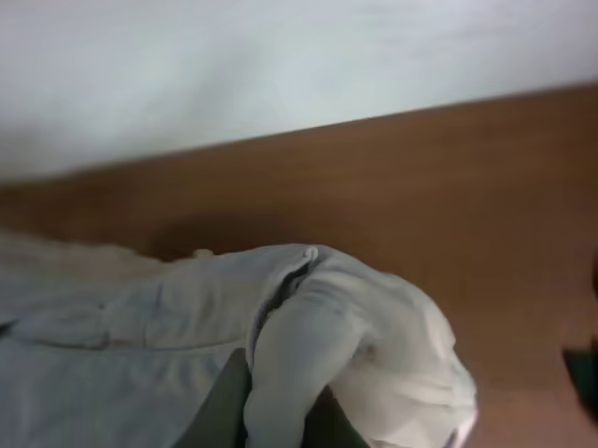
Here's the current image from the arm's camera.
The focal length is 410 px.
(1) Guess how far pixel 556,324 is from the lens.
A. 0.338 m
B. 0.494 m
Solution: B.
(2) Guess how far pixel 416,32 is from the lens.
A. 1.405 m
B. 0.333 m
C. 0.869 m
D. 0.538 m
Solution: D.
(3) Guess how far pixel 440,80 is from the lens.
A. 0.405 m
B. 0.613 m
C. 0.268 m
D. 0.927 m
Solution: B.
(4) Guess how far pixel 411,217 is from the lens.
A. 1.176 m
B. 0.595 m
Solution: B.
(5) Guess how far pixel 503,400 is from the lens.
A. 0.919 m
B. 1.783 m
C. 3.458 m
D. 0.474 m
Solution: D.
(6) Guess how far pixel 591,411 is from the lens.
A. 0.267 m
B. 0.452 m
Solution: B.
